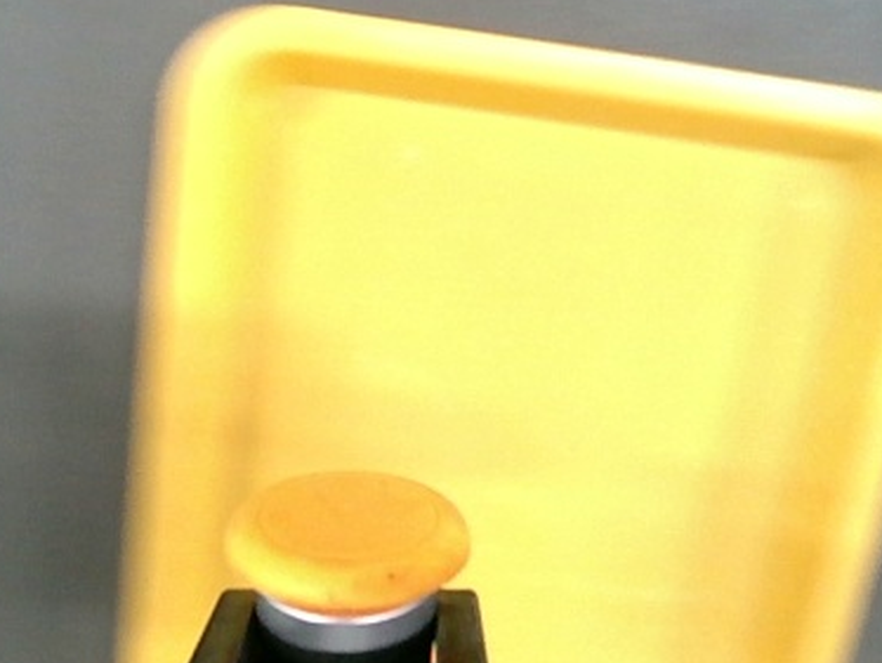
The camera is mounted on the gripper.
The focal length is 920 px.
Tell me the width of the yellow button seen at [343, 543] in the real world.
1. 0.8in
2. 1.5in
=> 2.
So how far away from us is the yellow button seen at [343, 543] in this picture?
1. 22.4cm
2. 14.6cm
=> 2.
